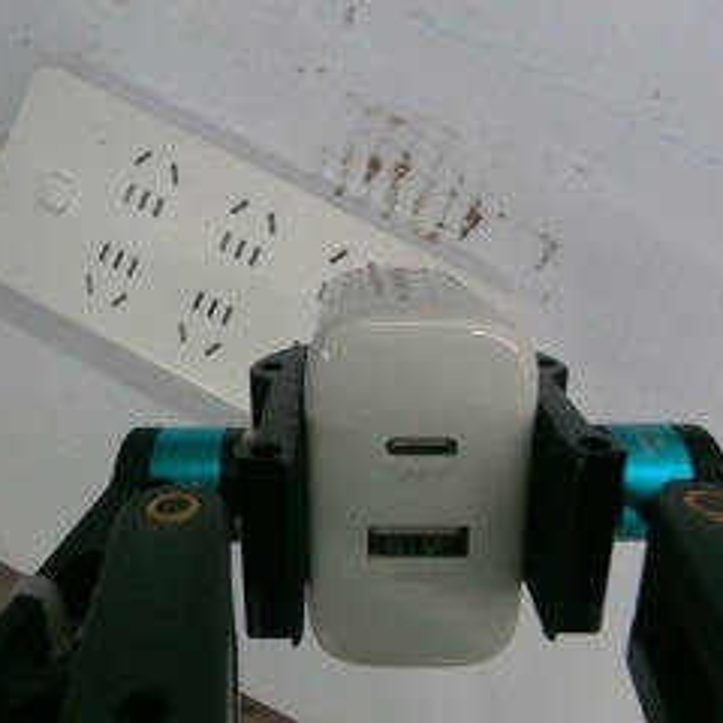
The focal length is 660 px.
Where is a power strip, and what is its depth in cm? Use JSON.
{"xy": [146, 233], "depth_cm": 25.3}
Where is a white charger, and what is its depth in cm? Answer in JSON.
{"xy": [420, 378], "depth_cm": 8.5}
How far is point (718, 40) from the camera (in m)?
0.247
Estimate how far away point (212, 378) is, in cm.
25.8
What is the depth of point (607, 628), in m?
0.281
